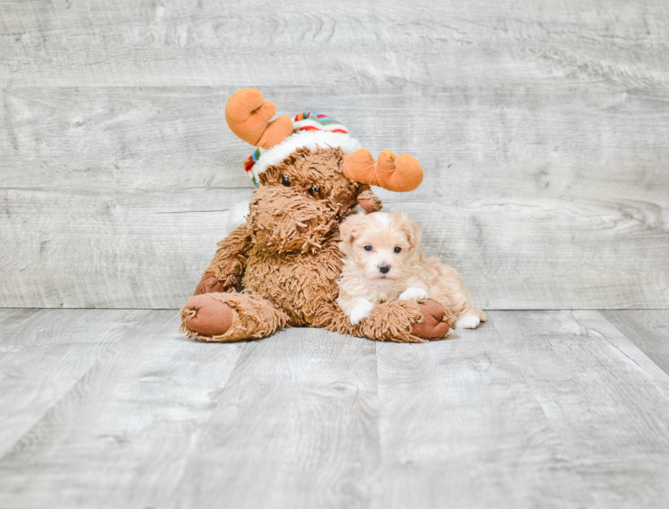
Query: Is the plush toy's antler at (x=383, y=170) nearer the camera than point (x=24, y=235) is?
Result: yes
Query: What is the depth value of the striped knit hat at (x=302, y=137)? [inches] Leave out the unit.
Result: 48
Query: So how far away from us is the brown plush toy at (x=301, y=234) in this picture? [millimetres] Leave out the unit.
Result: 1203
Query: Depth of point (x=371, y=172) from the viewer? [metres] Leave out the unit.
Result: 1.20
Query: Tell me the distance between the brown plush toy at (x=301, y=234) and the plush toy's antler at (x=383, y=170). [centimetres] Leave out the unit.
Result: 14
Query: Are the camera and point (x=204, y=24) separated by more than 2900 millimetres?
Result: no
